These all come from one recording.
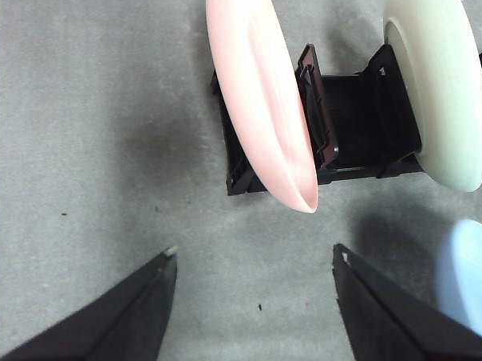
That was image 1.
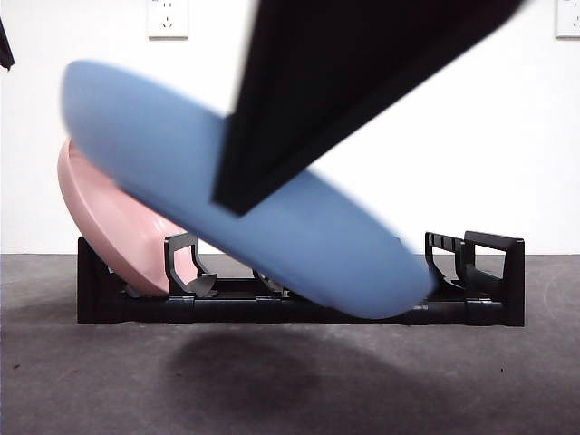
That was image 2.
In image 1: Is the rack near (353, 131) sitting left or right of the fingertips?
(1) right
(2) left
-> (1) right
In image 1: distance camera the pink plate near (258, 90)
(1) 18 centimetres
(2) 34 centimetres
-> (1) 18 centimetres
